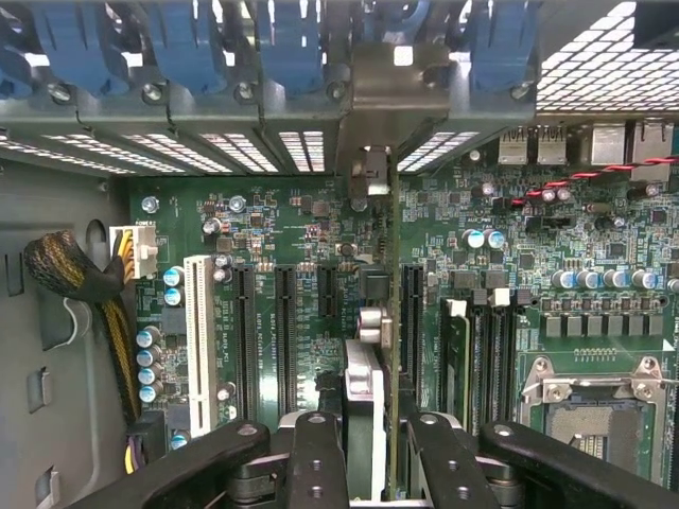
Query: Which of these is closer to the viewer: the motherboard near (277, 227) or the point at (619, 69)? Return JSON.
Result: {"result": "point at (619, 69)"}
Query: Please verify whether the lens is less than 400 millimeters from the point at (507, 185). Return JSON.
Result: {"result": true}
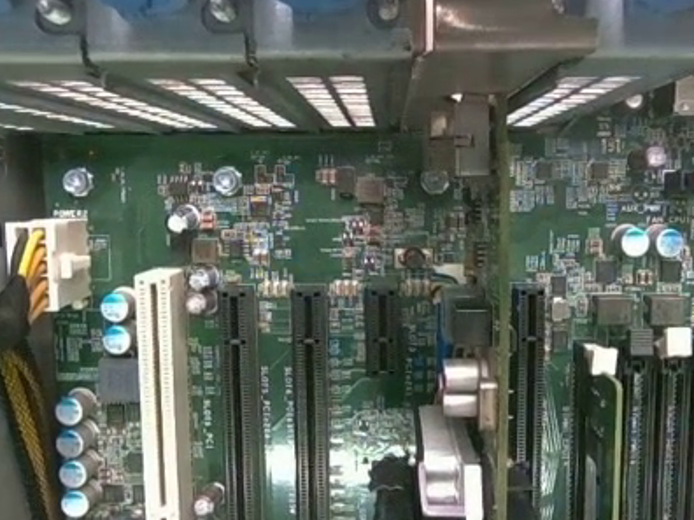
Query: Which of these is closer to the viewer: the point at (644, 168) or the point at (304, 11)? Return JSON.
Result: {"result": "point at (304, 11)"}
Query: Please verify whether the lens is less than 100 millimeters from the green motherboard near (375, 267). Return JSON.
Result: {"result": false}
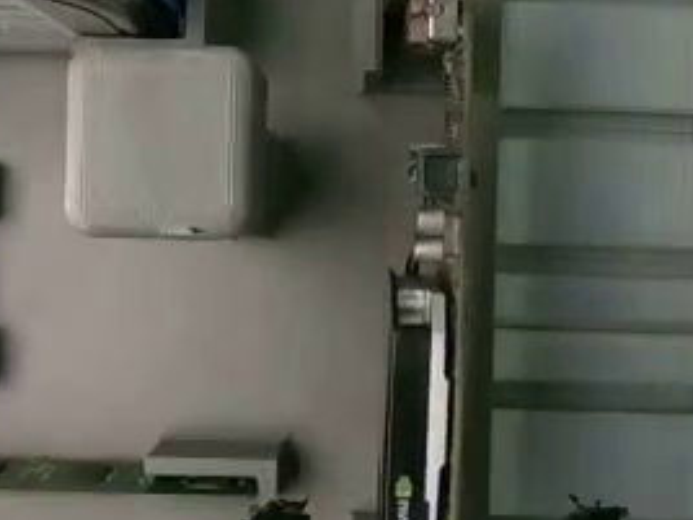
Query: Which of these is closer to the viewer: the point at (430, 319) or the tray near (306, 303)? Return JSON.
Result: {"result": "point at (430, 319)"}
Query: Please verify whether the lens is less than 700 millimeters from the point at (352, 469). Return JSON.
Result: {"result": true}
